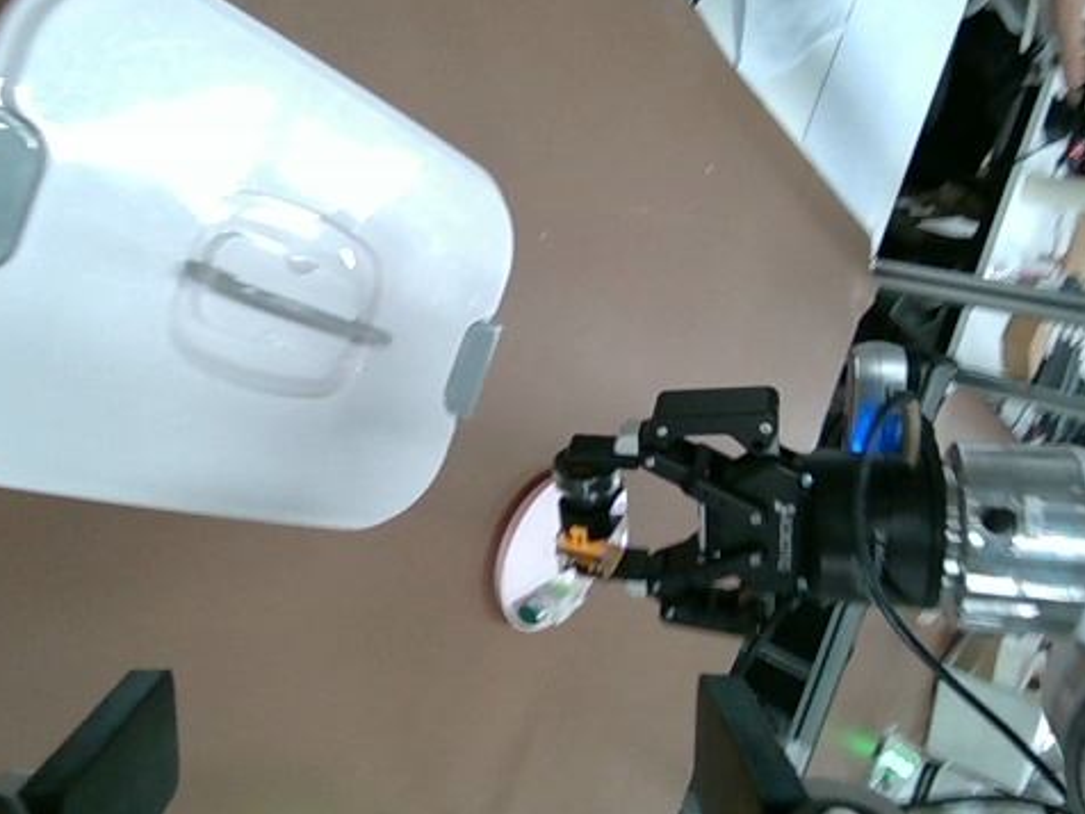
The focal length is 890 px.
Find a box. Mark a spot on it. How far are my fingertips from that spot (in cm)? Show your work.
Where the fingertips would meet: at (435, 722), depth ≈ 16.4 cm
Box: at (188, 336), depth ≈ 42.2 cm
Ahead = object depth - fingertip depth = 42.2 - 16.4 = 25.8 cm
Right of the fingertips ≈ -13.4 cm
Down from the fingertips ≈ -8.7 cm
Straight-line distance = √(ahead² + right² + down²) = √(25.8² + (-13.4)² + (-8.7)²) = 30.3 cm
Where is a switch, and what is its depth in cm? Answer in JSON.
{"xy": [586, 552], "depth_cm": 47.2}
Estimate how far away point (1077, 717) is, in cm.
37.9
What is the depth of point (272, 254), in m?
0.444
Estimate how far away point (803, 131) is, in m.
1.141
